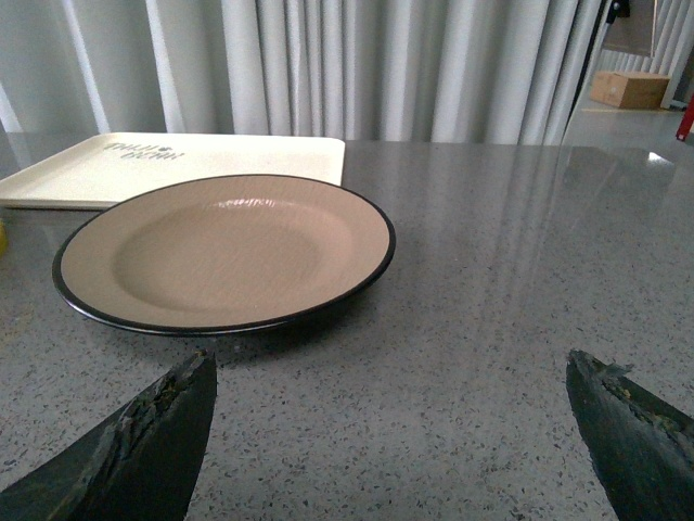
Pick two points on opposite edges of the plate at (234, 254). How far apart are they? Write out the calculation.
Actual size ≈ 21.2 cm
Edges: (54, 272), (394, 238)
Size in pixels = sqrt((394 - 54)^2 + (272 - 238)^2) = 342 px
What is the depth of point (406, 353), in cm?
27.1
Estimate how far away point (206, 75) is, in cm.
69.1
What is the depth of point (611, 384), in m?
0.085
